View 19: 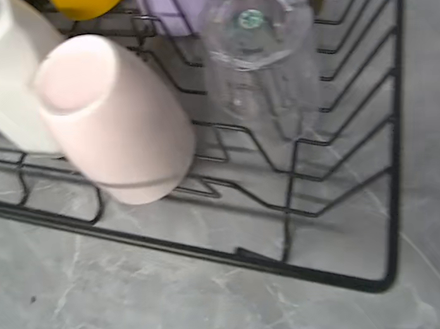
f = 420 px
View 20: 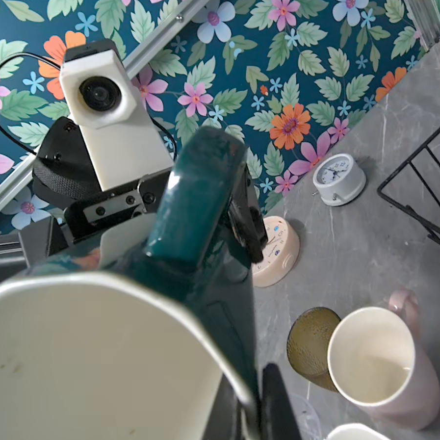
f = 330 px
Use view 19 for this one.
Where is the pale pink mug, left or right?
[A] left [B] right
[A] left

